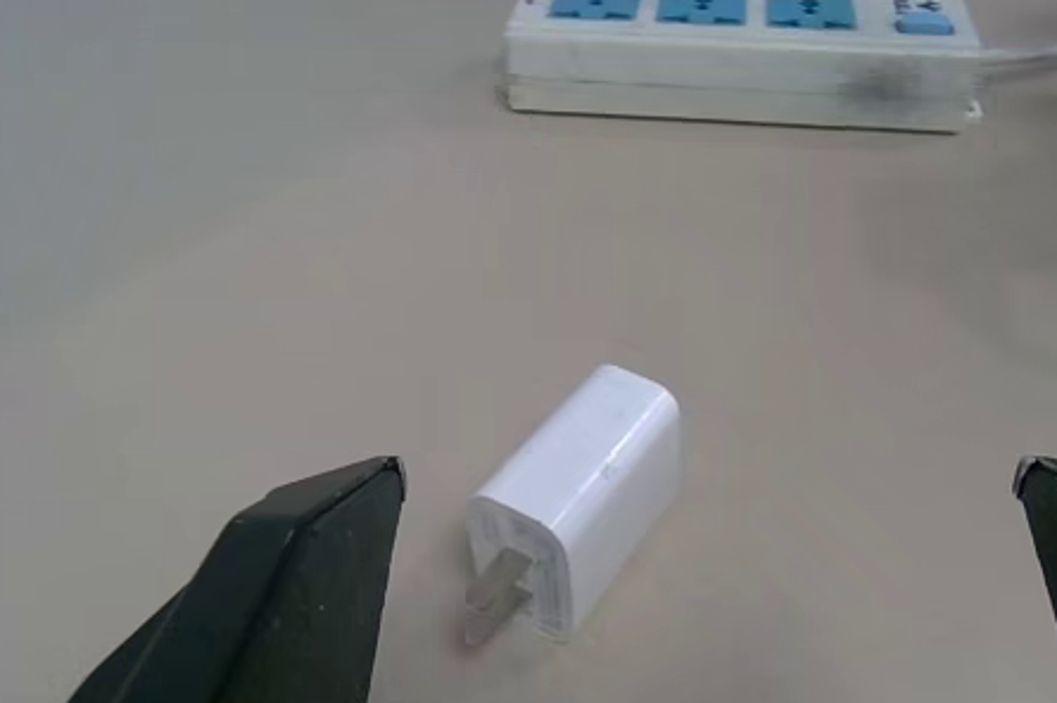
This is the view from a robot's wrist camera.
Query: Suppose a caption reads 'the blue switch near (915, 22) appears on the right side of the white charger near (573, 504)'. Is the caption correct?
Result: yes
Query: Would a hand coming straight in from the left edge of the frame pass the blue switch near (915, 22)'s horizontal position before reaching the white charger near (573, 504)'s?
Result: no
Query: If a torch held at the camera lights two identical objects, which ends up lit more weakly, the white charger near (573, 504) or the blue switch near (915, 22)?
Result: the blue switch
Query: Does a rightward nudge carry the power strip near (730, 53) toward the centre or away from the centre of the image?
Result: away from the centre
